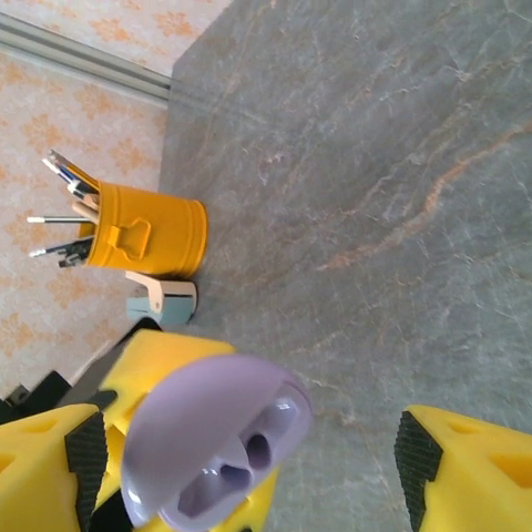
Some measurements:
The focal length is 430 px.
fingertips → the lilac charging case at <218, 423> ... 0.7 cm
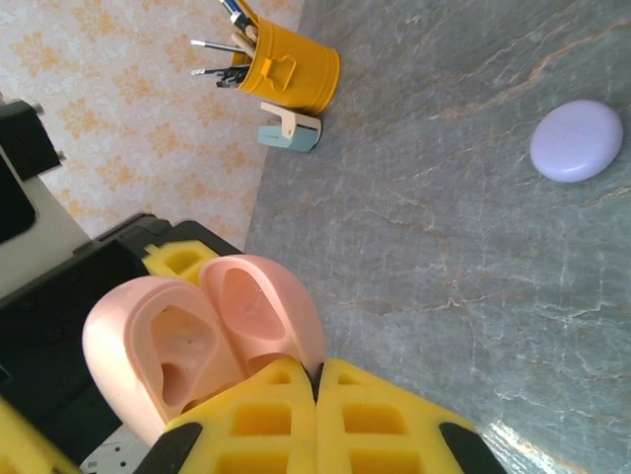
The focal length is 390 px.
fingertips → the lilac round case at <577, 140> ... 22.0 cm
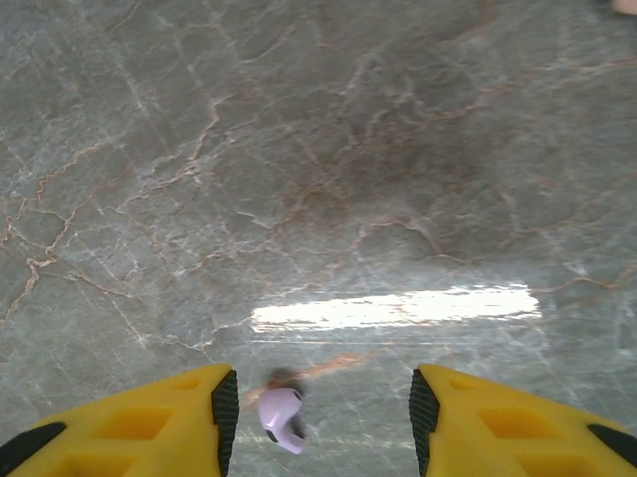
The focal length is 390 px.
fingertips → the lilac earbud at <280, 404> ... 5.8 cm
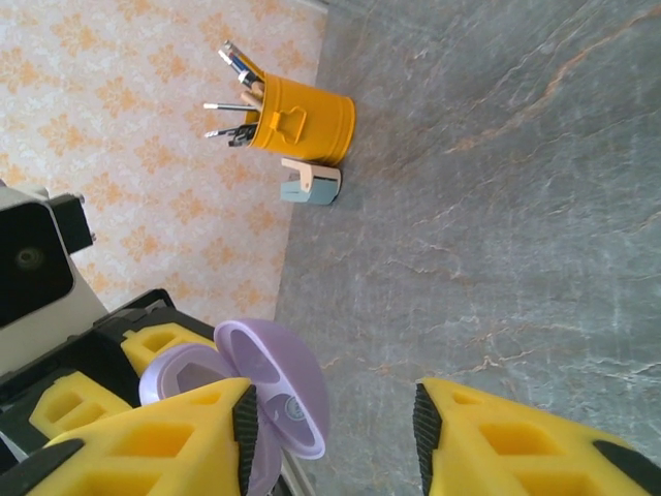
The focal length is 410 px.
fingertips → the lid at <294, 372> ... 2.4 cm
